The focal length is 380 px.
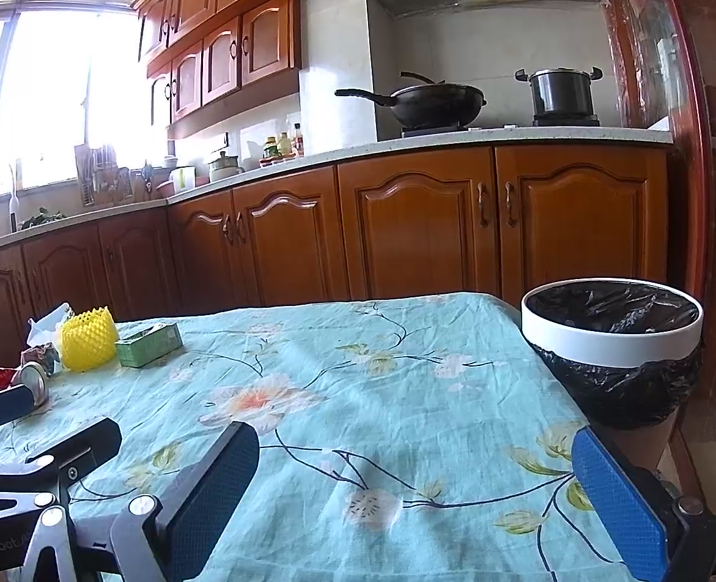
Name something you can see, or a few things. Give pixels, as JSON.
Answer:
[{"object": "window", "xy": [38, 105]}]

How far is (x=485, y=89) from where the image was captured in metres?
1.30

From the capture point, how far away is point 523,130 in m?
0.79

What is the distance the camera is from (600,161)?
2.406 feet

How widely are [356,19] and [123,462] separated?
1.56 meters

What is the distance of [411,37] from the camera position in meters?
1.38

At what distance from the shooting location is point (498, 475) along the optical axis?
0.17 m

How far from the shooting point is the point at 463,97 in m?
1.07

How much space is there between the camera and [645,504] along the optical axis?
5.5 centimetres

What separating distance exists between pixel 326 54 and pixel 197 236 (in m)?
0.90

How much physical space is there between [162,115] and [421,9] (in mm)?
1508

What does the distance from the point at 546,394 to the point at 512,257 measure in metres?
0.73

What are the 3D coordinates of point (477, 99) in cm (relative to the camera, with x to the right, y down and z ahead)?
(37.1, -64.4, 108.9)

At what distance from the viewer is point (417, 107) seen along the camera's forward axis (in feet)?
3.60

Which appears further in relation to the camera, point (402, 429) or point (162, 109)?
point (162, 109)

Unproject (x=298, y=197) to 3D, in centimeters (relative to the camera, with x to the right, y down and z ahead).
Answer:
(-19.5, -29.7, 116.9)

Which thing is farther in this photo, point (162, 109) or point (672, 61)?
point (162, 109)

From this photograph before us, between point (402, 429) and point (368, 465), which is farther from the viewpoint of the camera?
point (402, 429)
